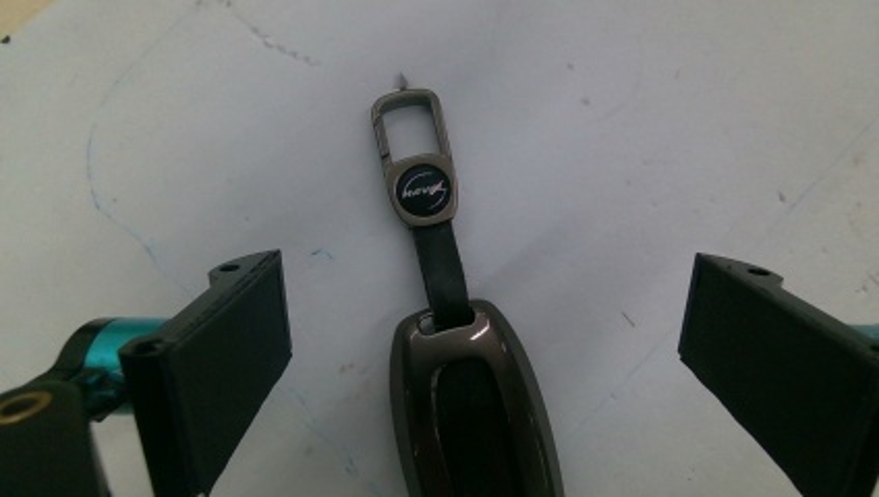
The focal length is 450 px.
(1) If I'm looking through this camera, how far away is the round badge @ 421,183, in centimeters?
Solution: 12.9
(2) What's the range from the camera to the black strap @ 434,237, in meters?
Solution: 0.128
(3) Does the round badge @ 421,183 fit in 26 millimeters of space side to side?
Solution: yes
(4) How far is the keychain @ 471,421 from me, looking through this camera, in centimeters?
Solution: 11.5
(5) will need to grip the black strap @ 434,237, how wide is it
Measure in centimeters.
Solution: 1.2
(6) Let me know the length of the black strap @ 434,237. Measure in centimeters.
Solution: 2.9
